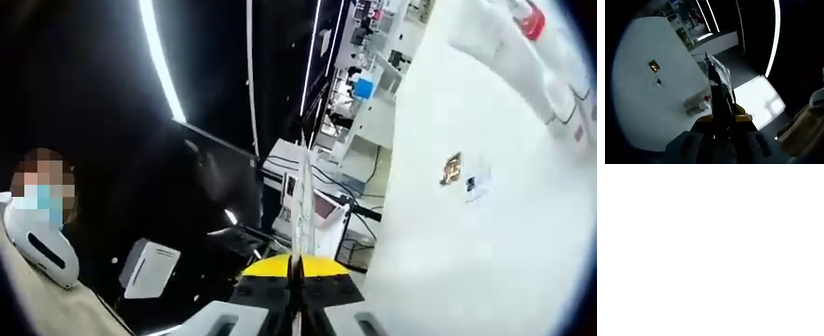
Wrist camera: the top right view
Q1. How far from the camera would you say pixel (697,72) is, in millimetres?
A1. It's 1030 mm away.

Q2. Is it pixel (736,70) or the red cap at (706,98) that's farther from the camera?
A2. Pixel (736,70) is deeper.

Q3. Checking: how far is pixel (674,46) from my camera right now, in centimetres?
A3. About 51.6 cm from the camera.

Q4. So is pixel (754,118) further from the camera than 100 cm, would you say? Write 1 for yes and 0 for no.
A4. 1

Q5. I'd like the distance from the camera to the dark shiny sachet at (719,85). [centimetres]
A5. Looks like 10.3 cm.

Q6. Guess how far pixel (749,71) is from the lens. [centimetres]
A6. Estimated at 296.2 cm.

